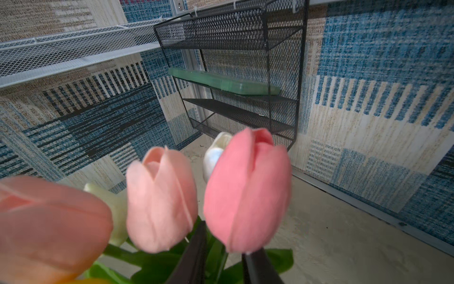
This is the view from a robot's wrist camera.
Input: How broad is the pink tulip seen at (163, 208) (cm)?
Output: 3.1 centimeters
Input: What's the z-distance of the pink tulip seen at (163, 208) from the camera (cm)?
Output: 7.0 centimeters
